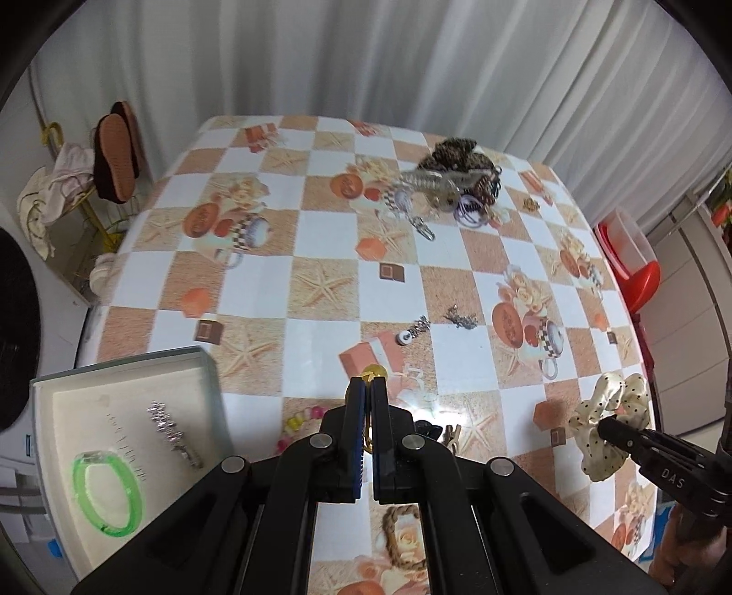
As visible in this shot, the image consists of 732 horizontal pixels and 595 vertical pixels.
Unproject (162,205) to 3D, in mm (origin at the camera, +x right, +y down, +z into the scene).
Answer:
(-249, -129, 255)

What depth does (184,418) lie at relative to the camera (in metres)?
0.17

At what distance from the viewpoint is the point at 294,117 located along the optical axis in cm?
39.6

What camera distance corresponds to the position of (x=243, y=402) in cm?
19.3

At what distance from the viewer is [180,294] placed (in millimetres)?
217

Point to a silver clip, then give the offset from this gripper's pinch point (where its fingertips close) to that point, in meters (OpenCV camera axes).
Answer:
(172, 428), offset (-0.150, 0.053, 0.033)

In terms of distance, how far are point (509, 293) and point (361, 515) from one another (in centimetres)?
27.1

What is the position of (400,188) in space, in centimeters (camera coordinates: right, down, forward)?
(4.1, -16.2, 34.2)

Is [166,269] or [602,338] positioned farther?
[602,338]

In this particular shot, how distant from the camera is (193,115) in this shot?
478 millimetres

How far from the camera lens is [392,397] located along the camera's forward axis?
219 millimetres

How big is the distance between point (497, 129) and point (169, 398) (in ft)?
2.81

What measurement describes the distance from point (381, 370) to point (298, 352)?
69 mm

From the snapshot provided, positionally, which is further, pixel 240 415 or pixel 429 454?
pixel 240 415

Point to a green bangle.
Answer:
[108,492]

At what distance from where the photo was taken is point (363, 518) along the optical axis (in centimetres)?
17.0

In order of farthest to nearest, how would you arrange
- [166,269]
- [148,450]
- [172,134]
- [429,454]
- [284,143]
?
1. [172,134]
2. [284,143]
3. [166,269]
4. [148,450]
5. [429,454]

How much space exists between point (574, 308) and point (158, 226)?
1.743ft

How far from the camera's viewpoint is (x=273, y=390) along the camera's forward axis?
202mm
